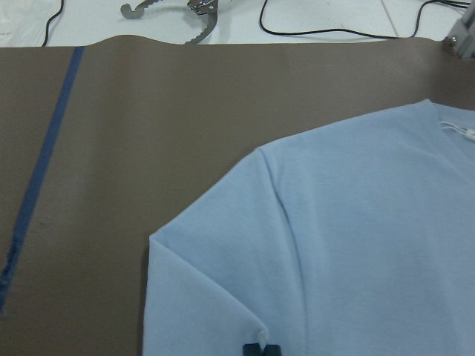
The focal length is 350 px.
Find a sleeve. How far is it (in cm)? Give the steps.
Pixel: (223, 282)
Edge pixels: (150, 252), (295, 252)
Size in pixels = 295 − 150 = 145 px
Real size ≈ 9.7 cm
Distance = focal length × real size ÷ size in pixels = 350 × 9.7 ÷ 145 = 23.4 cm
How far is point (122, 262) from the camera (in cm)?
22.7
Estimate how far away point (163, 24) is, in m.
0.530
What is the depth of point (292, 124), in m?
0.295
